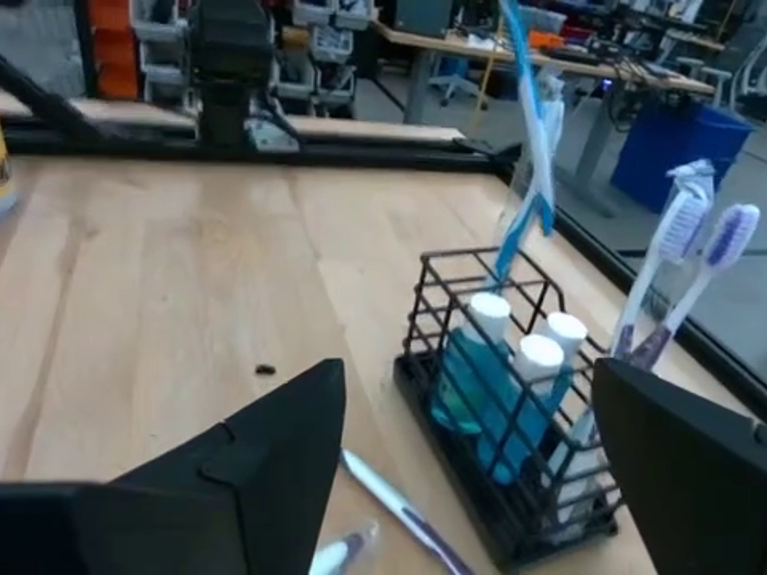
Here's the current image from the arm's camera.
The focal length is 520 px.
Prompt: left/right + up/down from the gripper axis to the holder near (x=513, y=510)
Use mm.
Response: right by 39 millimetres, down by 146 millimetres

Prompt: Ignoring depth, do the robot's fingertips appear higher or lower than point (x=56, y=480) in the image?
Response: higher

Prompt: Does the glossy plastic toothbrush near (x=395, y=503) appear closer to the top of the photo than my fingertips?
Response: no

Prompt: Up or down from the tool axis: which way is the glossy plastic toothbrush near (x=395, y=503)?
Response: down

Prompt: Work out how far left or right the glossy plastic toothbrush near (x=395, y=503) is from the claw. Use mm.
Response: left by 23 millimetres

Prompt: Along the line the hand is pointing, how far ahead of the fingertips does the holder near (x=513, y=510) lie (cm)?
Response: 11.4 centimetres

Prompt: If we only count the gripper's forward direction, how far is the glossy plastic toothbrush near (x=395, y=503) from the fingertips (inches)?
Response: 4.7 inches

